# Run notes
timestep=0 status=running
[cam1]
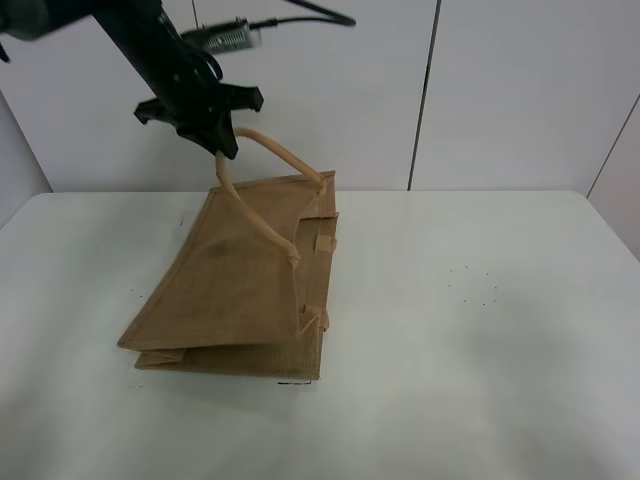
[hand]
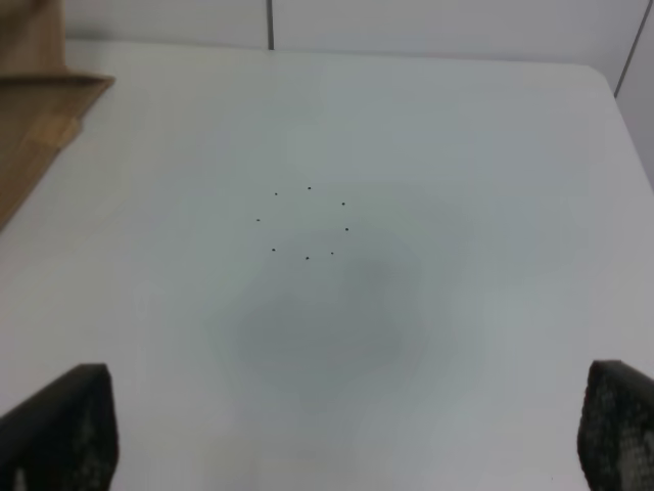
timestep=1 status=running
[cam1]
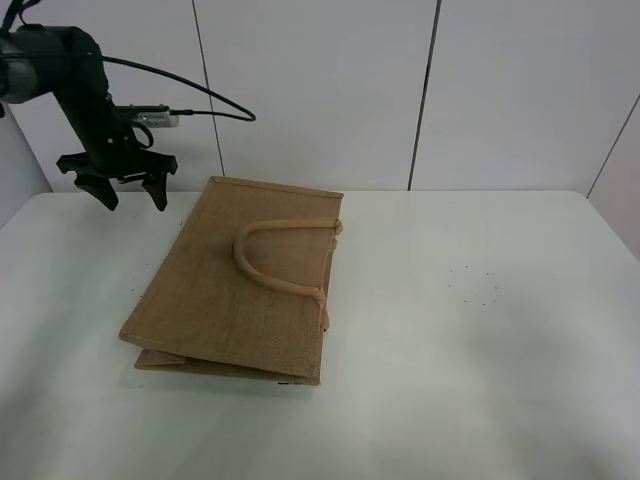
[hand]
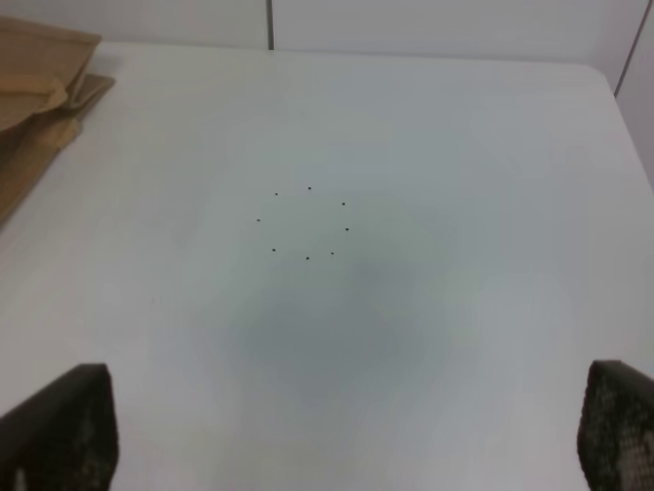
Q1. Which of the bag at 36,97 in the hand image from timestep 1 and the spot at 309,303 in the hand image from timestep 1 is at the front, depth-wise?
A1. The spot at 309,303 in the hand image from timestep 1, I think.

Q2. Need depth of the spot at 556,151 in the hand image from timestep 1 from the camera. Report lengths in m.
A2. The spot at 556,151 in the hand image from timestep 1 sits about 0.598 meters away.

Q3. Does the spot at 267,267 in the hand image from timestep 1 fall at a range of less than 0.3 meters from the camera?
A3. no

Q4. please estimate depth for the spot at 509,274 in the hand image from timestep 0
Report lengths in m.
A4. It's about 0.493 meters away.

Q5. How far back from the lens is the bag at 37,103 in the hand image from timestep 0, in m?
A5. 0.616 meters or so.

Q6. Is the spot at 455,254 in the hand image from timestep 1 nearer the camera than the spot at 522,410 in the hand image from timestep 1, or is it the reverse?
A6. The spot at 522,410 in the hand image from timestep 1 is nearer the lens.

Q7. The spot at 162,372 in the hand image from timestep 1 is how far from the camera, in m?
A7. 0.428 meters.

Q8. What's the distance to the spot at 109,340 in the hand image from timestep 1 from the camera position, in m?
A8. I'd say 0.445 meters.

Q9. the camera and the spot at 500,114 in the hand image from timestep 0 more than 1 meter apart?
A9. no

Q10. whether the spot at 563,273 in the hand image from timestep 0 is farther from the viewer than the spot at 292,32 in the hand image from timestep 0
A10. no

